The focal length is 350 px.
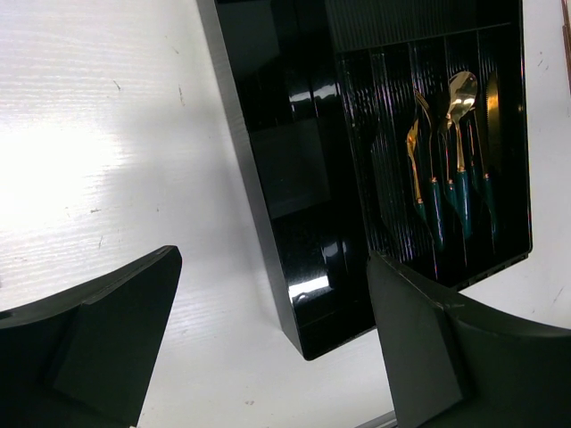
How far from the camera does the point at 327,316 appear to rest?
0.360 metres

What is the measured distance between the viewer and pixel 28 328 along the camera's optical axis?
0.064 m

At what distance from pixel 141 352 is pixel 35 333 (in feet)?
0.169

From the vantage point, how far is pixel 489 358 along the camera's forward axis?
0.198ft

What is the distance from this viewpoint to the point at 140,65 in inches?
10.42

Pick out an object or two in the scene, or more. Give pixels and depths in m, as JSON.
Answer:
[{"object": "gold spoon", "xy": [461, 89], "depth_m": 0.334}, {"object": "fork", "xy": [413, 147], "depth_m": 0.359}, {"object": "tray", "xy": [259, 223], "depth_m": 0.302}]

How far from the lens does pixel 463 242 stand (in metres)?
0.383

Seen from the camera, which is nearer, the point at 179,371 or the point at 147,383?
the point at 147,383

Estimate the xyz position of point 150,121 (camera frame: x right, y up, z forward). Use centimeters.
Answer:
(-10.6, 7.5, 27.4)

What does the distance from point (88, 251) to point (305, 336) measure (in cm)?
20.4

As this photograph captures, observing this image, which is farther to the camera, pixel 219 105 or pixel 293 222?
pixel 293 222

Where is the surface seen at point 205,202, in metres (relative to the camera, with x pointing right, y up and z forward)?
(-0.068, 0.012, 0.300)

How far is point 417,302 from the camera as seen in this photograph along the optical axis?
0.305ft

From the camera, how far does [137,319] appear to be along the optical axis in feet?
0.357

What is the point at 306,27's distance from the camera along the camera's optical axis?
11.48 inches

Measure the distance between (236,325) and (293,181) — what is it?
145 mm

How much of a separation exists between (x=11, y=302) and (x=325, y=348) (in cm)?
25.2

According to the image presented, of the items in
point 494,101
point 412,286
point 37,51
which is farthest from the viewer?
point 494,101
